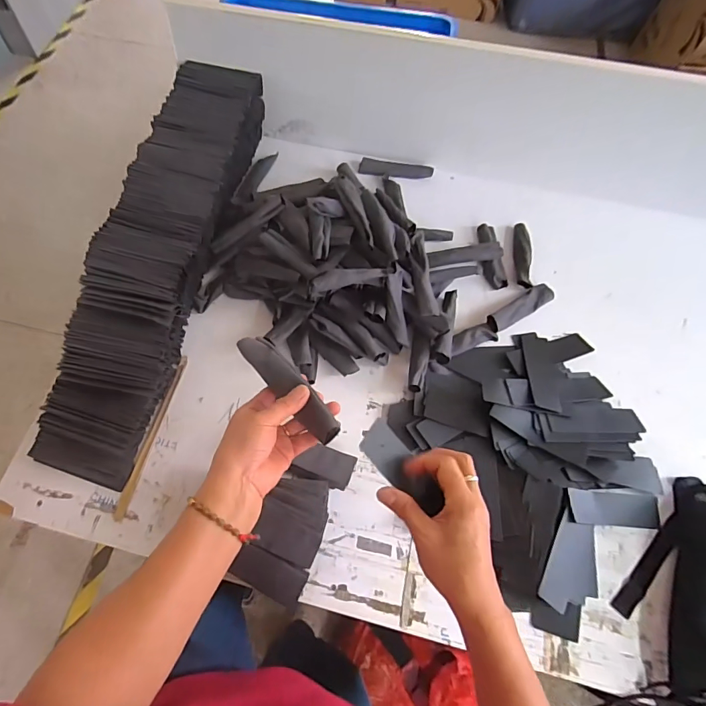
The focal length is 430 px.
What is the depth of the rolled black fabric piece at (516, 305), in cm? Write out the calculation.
Edge pixels: (490, 327), (550, 287)
Actual span ≈ 13.0 cm
Apparent span = sqrt((550 - 490)^2 + (327 - 287)^2) = 72 px
Distance from the camera = focal length * actual span / apparent span = 430 * 13.0 / 72 = 77.6 cm
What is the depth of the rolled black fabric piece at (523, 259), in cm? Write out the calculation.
Edge pixels: (522, 223), (523, 287)
Actual span ≈ 12.4 cm
Apparent span = sqrt((523 - 522)^2 + (287 - 223)^2) = 64 px
Distance from the camera = focal length * actual span / apparent span = 430 * 12.4 / 64 = 83.3 cm
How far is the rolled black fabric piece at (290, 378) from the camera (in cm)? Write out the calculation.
Edge pixels: (247, 337), (331, 440)
Actual span ≈ 14.3 cm
Apparent span = sqrt((331 - 247)^2 + (440 - 337)^2) = 133 px
Distance from the camera = focal length * actual span / apparent span = 430 * 14.3 / 133 = 46.2 cm
